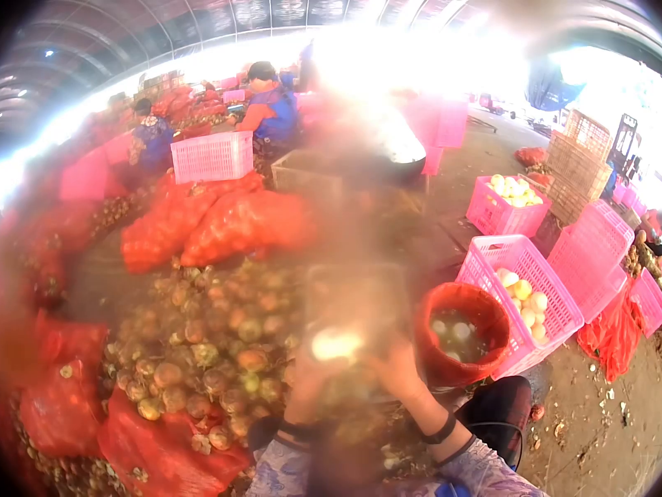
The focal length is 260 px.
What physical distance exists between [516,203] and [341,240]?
3.309 ft

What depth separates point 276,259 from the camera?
1.310 m

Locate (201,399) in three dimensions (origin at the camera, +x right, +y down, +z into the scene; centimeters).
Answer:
(-41.0, 46.7, 61.9)

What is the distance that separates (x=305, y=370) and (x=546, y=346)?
28.60 inches

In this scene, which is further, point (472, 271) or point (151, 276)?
point (151, 276)

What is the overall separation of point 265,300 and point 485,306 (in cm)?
82.6

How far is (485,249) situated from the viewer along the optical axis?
909 millimetres

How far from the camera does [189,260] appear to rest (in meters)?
1.206

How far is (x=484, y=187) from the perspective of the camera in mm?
1255

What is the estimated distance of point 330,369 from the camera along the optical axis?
380 mm

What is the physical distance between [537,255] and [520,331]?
0.438 meters

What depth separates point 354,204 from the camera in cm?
143.9

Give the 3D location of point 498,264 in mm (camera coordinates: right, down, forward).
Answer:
(780, 72, 997)

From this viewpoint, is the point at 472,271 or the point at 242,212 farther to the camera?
the point at 242,212

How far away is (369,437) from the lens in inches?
26.45

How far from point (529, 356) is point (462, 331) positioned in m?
0.270

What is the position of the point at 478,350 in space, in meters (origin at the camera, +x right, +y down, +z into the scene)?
(0.501, 0.346, 0.710)

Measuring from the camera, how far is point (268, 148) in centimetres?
184.9

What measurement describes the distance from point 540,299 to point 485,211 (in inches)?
25.56

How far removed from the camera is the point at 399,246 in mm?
1514
